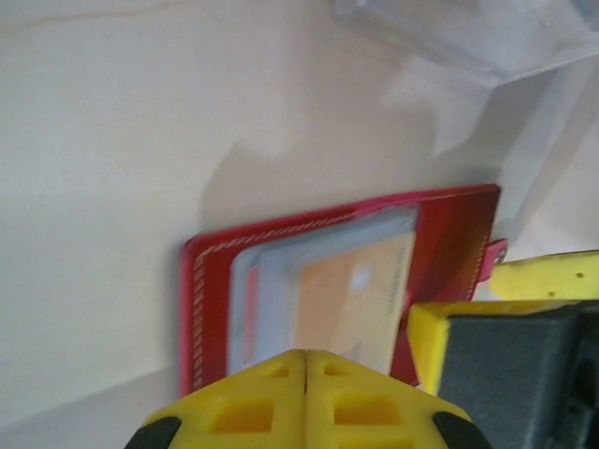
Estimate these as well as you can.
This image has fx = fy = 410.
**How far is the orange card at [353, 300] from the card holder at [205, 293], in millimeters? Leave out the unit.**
58

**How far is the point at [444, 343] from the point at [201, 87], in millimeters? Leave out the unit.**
114

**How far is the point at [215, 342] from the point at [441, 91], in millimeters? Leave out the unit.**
115

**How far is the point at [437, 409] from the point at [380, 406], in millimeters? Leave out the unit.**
10

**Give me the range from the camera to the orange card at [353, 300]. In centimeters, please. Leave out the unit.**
13.6

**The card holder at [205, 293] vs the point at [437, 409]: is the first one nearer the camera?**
No

